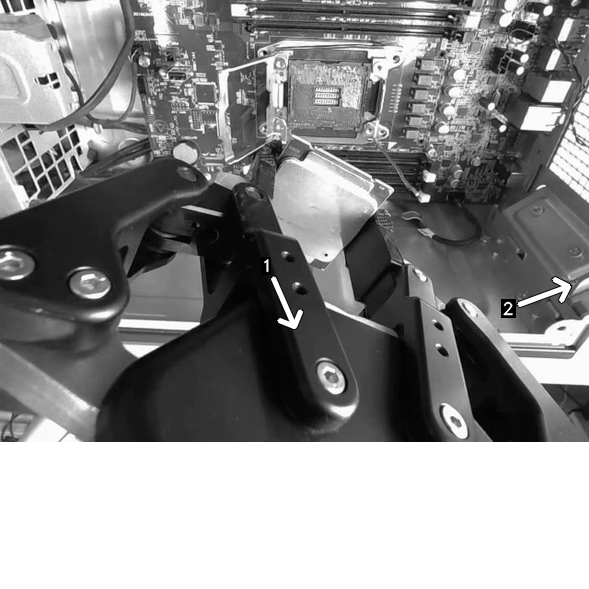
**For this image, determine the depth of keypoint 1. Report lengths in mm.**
70 mm

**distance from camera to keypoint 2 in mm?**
208 mm

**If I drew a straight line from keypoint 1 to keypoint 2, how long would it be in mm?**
212 mm

